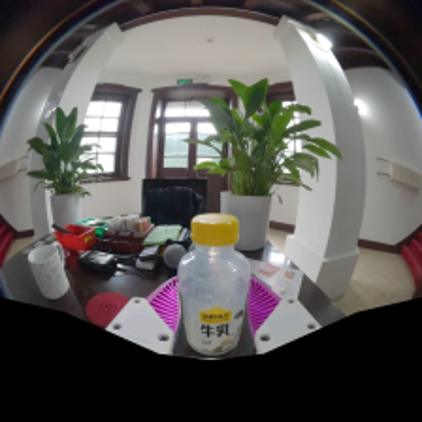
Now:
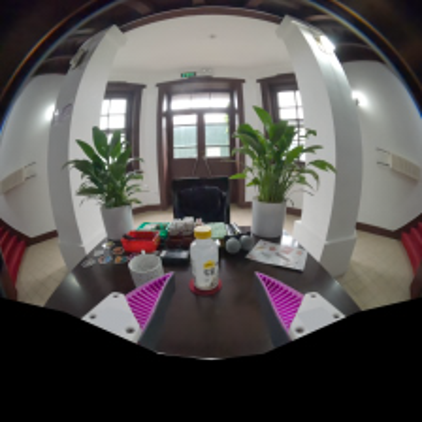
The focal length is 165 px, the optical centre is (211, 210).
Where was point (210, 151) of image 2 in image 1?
[200, 162]
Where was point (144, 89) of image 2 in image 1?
[139, 93]
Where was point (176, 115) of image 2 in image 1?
[169, 123]
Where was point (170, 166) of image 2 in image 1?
[159, 175]
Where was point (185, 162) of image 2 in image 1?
[175, 172]
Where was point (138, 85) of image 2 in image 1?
[134, 89]
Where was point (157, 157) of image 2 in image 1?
[146, 165]
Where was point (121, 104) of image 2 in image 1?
[116, 107]
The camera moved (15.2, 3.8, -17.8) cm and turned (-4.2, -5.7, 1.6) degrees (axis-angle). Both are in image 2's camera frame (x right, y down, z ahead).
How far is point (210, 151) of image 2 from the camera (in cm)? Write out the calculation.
Match in image 1: (200, 162)
Lens distortion: small
With the camera's turn undone = (200, 162) rotated by (4.2, 5.7, -1.6) degrees = (215, 149)
Disparity in x = 215 - 210 = 5 px, too small to triangulate
Estimated depth ≈ 422.8 cm
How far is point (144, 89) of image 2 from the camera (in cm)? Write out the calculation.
Match in image 1: (139, 93)
Lens distortion: too large to triangulate
Estimated depth ≈ 316.9 cm
